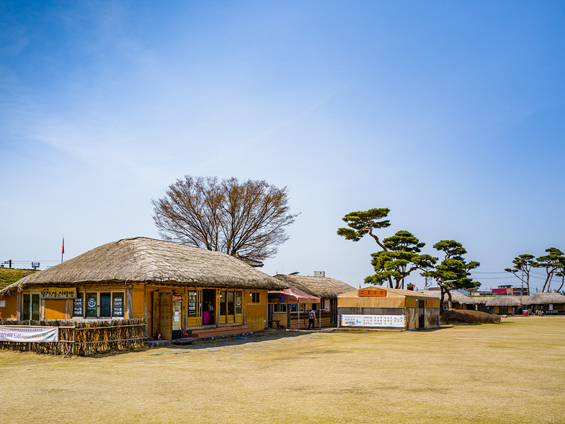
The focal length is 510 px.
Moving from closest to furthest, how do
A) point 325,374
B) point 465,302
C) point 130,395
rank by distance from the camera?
point 130,395 < point 325,374 < point 465,302

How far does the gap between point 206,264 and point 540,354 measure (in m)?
16.1

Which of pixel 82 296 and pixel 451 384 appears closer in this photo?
pixel 451 384

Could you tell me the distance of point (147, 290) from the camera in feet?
73.7

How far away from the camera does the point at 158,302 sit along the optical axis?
23.1 m

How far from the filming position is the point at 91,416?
8749 mm

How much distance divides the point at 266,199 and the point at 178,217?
7309 millimetres

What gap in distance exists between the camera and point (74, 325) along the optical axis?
57.4 ft

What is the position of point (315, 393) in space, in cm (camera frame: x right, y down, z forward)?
(69, 378, 1058)

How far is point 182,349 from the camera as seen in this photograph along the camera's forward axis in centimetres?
2033

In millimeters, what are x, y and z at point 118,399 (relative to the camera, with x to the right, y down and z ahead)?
(-3247, 3708, 10164)

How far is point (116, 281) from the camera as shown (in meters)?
21.9

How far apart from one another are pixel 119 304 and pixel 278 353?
8120mm

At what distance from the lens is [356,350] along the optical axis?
19.7 metres

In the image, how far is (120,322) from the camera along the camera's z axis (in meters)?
19.4

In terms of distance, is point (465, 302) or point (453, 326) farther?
point (465, 302)

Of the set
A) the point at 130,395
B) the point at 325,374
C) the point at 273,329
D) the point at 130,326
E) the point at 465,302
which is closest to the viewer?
the point at 130,395

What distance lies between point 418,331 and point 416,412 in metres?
24.0

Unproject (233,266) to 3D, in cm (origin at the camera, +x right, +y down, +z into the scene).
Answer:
(-281, 309, 2914)

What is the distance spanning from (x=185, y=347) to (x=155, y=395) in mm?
10964

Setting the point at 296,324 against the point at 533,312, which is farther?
the point at 533,312

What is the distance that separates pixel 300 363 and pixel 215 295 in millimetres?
11495

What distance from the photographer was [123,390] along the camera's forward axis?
36.7ft
